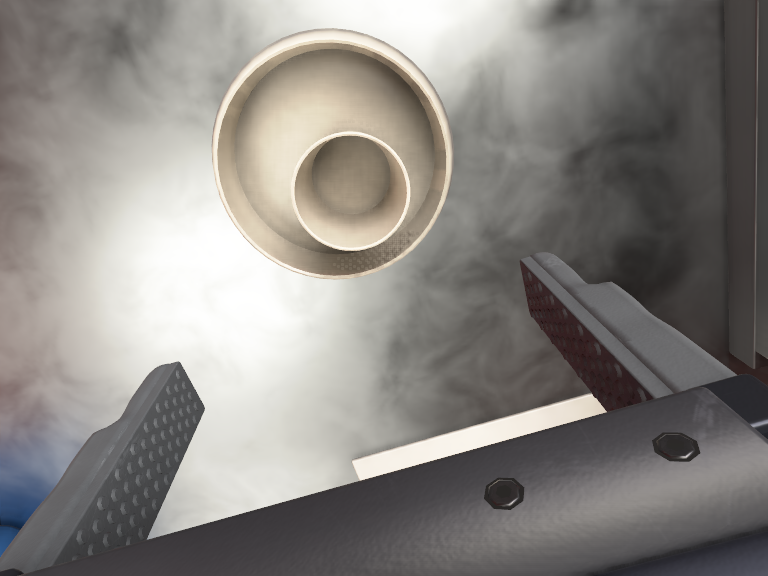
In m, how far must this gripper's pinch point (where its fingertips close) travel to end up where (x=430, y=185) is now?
0.229

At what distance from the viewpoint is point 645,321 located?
0.101 meters

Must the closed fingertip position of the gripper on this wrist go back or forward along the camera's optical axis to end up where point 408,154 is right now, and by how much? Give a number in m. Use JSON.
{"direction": "forward", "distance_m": 0.196}

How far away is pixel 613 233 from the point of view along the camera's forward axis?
38.7 cm

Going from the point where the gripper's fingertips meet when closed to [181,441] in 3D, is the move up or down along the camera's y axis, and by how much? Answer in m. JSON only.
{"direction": "down", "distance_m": 0.029}

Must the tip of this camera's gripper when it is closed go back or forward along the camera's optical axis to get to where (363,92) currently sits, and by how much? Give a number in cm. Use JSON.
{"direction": "forward", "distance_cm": 17.8}

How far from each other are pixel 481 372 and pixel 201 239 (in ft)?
0.853

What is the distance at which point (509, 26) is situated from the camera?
326 mm

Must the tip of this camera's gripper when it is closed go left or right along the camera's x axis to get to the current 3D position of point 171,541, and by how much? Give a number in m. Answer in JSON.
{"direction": "left", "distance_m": 0.020}

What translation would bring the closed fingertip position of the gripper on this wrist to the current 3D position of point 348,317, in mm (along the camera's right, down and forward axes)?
(-20, 9, 246)

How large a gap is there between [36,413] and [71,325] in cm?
9.7

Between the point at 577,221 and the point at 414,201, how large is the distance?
132 millimetres

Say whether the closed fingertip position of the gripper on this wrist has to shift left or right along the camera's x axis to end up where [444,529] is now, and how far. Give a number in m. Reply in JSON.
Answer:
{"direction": "right", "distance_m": 0.016}

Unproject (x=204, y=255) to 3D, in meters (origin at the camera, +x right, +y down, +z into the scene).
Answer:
(-0.139, -0.025, 0.374)

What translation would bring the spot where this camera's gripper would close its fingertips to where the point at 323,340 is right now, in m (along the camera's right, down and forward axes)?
(-0.042, 0.029, 0.253)

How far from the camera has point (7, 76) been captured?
31.9 cm

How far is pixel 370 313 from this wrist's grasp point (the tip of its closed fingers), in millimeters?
246

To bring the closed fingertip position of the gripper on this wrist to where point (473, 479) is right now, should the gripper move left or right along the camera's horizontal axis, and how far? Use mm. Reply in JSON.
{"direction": "right", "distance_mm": 20}

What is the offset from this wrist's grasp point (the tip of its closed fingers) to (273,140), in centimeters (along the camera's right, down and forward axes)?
(-6.9, -12.0, 18.7)

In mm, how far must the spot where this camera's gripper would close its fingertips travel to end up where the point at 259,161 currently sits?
234
